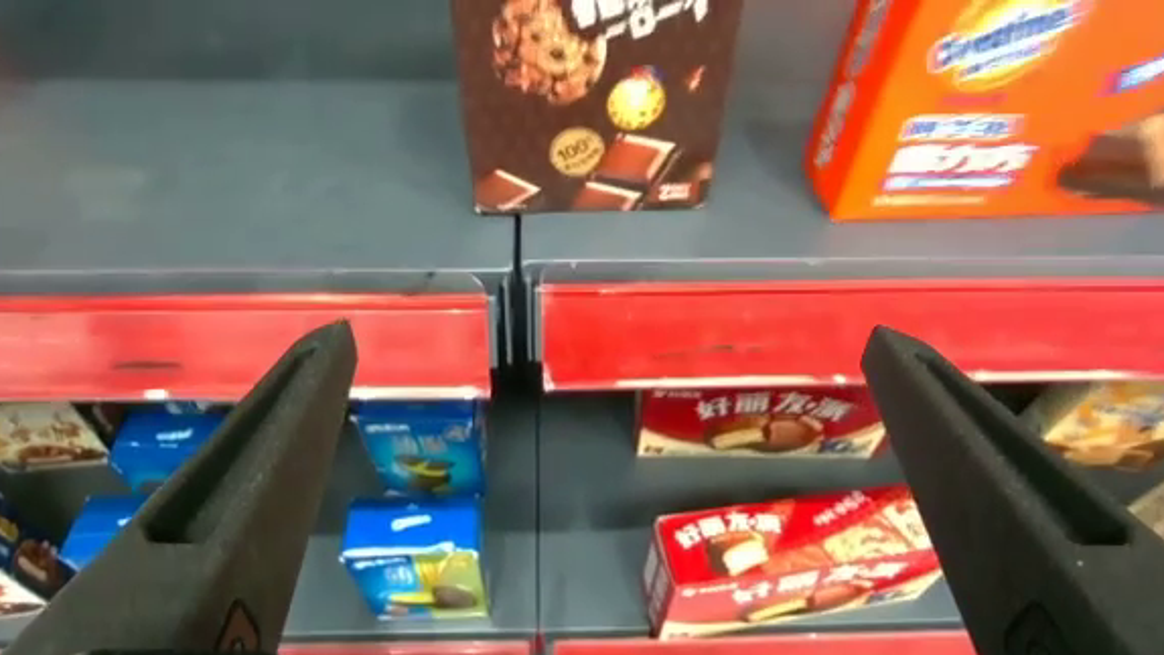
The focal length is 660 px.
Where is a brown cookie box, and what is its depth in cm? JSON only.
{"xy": [597, 102], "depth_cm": 22.5}
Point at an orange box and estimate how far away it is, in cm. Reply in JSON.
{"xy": [1029, 102], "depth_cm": 22.2}
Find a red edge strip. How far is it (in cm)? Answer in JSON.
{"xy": [205, 333], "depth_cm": 24.1}
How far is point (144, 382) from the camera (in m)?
0.249
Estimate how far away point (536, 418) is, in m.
0.684
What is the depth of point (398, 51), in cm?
34.6
